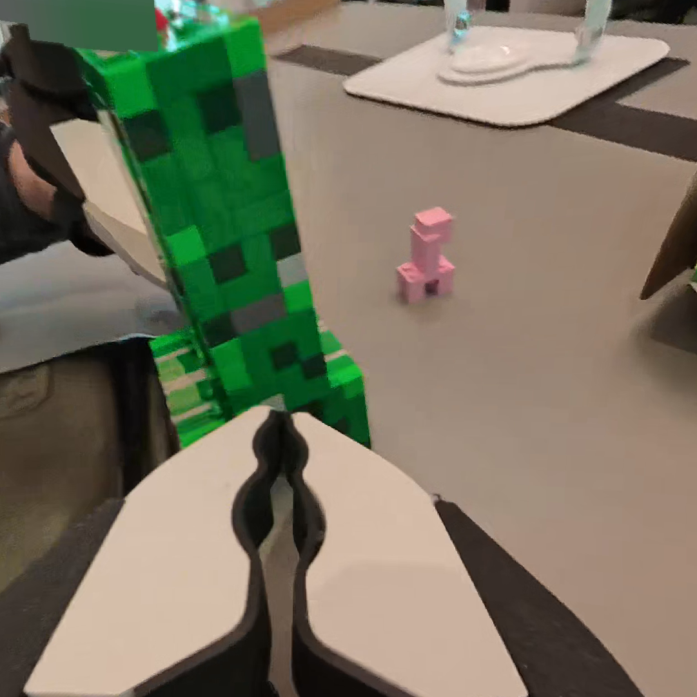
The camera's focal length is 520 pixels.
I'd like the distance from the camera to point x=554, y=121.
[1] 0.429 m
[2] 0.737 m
[1]
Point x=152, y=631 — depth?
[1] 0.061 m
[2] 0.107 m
[1]
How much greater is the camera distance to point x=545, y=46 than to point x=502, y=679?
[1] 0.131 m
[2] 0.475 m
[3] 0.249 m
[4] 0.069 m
[2]
